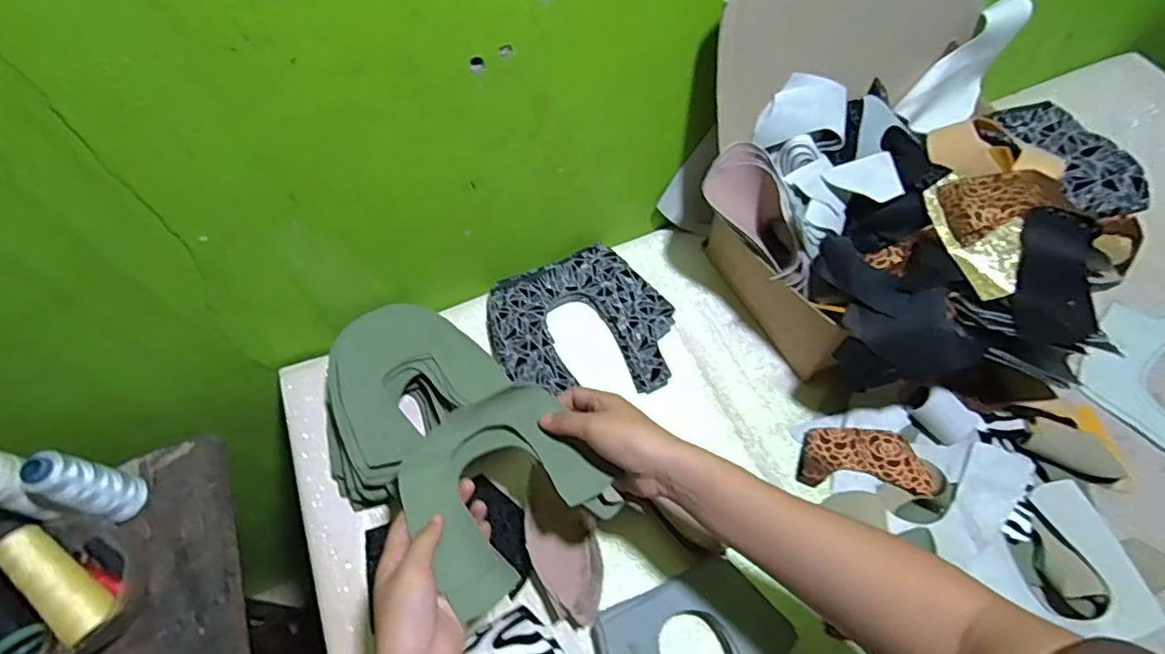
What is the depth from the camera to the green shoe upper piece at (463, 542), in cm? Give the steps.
Edges: (442, 594), (610, 465)
True size across the view ≈ 16.5 cm
Apparent size = √((610 - 442)² + (594 - 465)²) = 212 px
Focal length ≈ 590 px
Depth = focal length · true size / apparent size = 590 · 16.5 / 212 = 45.9 cm
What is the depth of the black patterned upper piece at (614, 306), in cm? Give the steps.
Edges: (486, 318), (674, 318)
True size across the view ≈ 20.8 cm
Apparent size = 674 - 486 = 188 px
Depth = focal length · true size / apparent size = 590 · 20.8 / 188 = 65.3 cm
